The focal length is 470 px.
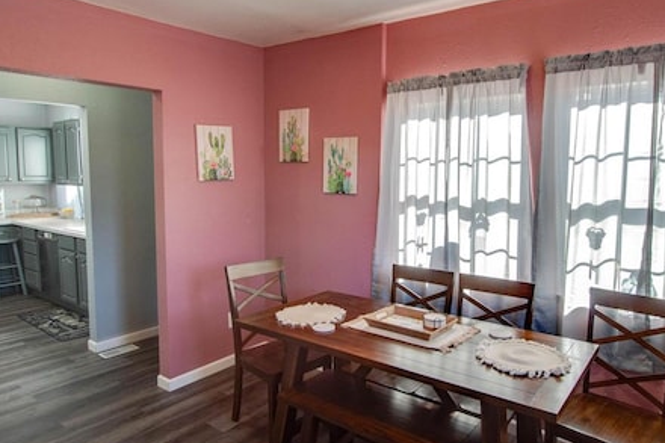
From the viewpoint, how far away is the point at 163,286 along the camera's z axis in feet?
11.0

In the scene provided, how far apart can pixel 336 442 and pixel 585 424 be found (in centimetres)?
122

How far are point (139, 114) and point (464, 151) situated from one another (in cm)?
289

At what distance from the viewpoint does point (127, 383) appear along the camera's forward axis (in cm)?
350

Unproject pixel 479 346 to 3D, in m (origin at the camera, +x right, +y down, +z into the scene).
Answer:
(0.66, 0.56, 2.03)

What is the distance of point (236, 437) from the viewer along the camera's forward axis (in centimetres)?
276

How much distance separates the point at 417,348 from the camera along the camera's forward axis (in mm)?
2042

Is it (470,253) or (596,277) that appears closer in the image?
(596,277)

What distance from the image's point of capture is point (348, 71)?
331 centimetres

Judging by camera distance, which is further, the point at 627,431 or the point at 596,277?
the point at 596,277

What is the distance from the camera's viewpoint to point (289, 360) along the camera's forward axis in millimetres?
2458

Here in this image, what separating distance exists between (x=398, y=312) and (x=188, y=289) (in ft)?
5.55

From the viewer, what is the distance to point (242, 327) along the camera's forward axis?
2.50 meters

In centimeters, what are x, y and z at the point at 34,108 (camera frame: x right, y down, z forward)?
(-390, -148, 649)

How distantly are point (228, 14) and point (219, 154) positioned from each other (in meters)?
1.00

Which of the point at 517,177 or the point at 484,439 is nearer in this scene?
the point at 484,439

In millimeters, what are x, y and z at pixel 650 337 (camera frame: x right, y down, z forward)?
(1544, 564, 2165)

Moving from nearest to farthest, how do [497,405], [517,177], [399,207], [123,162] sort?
[497,405], [517,177], [399,207], [123,162]

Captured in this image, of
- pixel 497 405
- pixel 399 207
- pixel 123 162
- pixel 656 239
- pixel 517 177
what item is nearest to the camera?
pixel 497 405

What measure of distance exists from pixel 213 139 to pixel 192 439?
6.63 feet

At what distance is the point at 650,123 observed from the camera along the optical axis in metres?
2.15

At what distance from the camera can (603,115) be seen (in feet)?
7.44

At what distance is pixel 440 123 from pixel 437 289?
1033 millimetres
